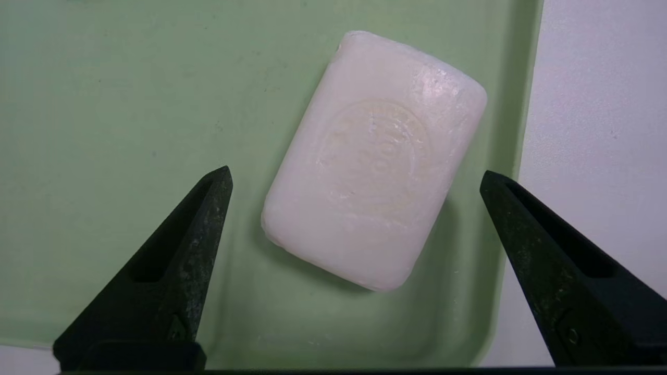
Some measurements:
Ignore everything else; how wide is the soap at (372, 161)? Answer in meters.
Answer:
Just about 0.058 meters.
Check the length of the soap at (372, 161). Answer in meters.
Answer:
It measures roughly 0.084 meters.
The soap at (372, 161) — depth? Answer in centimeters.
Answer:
Roughly 11.8 centimeters.
